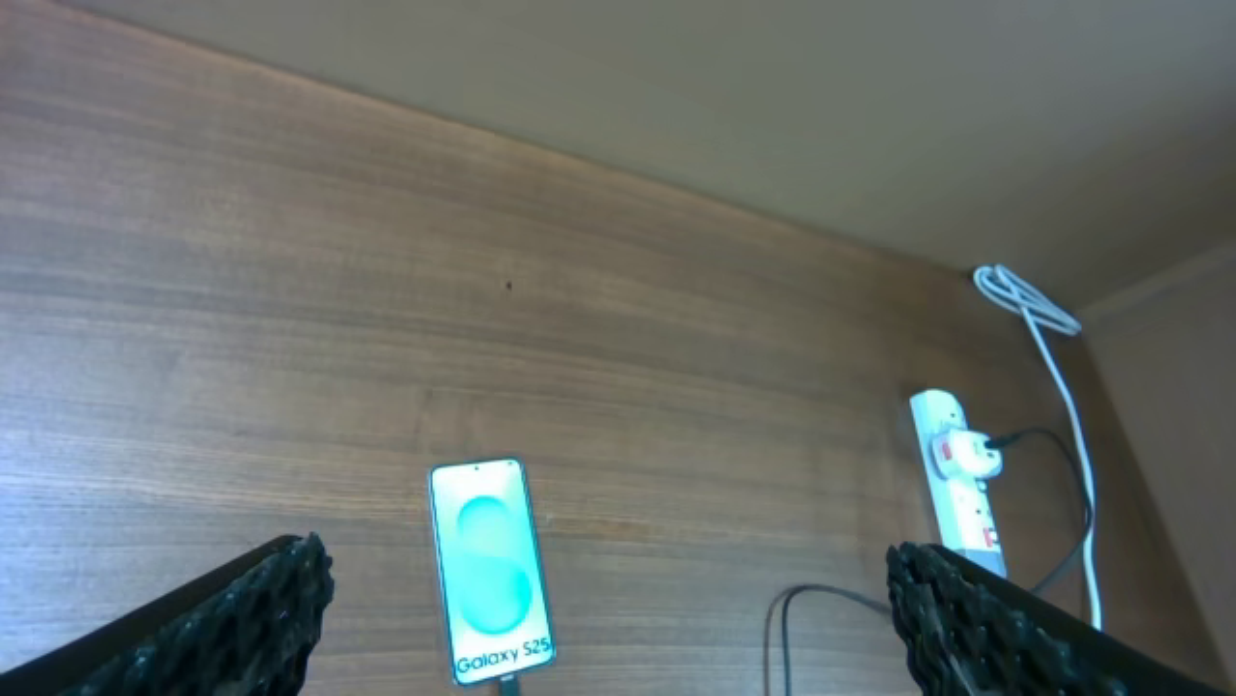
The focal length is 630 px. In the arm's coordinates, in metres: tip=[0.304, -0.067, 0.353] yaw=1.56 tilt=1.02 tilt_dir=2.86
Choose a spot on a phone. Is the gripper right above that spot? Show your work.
Phone: at (495, 608)
Going straight down, the gripper lands at: (378, 662)
Offset right in the image ≈ 0.070 m
Offset up in the image ≈ 0.036 m
Image right, in the arm's axes = (cos(yaw), sin(yaw)) = (cos(1.56), sin(1.56)) = (0.011, 1.000)
Image up, in the arm's axes = (-sin(yaw), cos(yaw)) = (-1.000, 0.011)
Move = offset right × image right + offset up × image up = 0.070 × (0.011, 1.000) + 0.036 × (-1.000, 0.011) = (-0.035, 0.070) m
Goal = tip + move = (0.304, -0.067) + (-0.035, 0.070) = (0.269, 0.003) m
Distance to move = √((-0.035)² + 0.070²) = 0.078 m
Lined up (within 0.02 m)? 0.078 ≥ 0.02, so no
